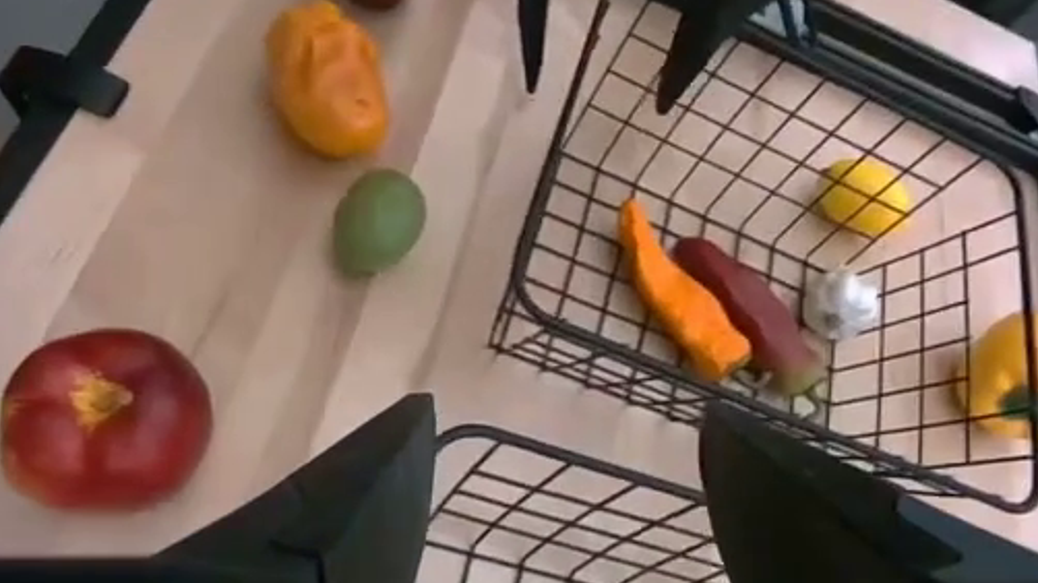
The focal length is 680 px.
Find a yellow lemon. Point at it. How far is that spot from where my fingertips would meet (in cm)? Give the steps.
Where the fingertips would meet: pixel (578, 424), depth ≈ 10.9 cm
Yellow lemon: pixel (865, 195), depth ≈ 47.5 cm
Forward = object depth - fingertip depth = 47.5 - 10.9 = 36.6 cm
Right of the fingertips ≈ 23.9 cm
Down from the fingertips ≈ -10.0 cm
Distance = √(forward² + right² + down²) = √(36.6² + 23.9² + (-10.0)²) = 44.8 cm
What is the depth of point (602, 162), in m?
0.47
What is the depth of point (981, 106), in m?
0.61
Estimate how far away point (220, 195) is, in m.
0.38
